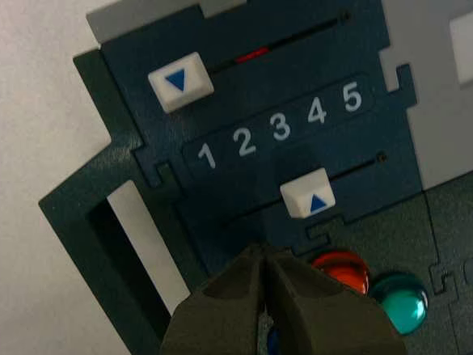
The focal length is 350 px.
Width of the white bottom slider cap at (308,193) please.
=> About 1.9 centimeters across.
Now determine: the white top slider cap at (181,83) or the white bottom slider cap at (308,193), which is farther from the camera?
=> The white bottom slider cap is more distant.
